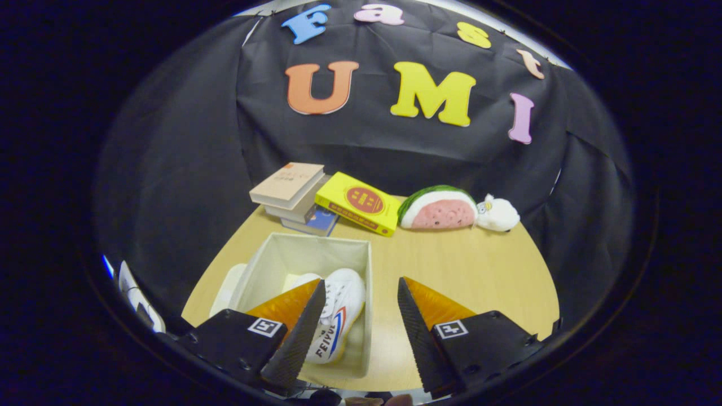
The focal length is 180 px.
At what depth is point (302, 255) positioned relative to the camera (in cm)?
29.7

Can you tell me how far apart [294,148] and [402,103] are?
0.496m

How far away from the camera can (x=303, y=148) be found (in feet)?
2.331

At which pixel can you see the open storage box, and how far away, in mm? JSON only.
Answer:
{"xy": [315, 254], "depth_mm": 293}

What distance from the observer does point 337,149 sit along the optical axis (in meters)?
0.709

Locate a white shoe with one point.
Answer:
[339,316]

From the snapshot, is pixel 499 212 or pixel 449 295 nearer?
pixel 449 295

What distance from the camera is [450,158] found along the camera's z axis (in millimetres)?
683

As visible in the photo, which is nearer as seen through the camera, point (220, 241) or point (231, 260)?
point (231, 260)

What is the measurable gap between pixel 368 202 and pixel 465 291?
1.234 feet

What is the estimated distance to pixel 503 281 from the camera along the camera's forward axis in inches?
13.14

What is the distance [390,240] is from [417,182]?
396 mm

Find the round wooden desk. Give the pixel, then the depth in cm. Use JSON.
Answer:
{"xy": [479, 270], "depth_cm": 37.9}

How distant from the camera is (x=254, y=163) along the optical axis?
757 millimetres

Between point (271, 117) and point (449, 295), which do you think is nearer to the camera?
point (449, 295)

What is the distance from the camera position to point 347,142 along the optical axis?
27.28 inches

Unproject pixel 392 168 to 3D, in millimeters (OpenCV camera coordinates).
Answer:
(109, -185, 740)

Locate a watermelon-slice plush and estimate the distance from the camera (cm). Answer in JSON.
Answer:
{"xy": [437, 208], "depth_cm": 48.5}

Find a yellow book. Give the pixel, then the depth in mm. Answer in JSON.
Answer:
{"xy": [358, 203], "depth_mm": 505}

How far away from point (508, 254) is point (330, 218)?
578 millimetres

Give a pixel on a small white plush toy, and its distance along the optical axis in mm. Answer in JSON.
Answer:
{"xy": [497, 214], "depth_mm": 484}

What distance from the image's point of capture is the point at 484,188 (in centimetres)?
73.1

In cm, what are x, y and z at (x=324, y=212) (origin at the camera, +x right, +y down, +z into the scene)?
(-12.7, 2.0, 53.6)
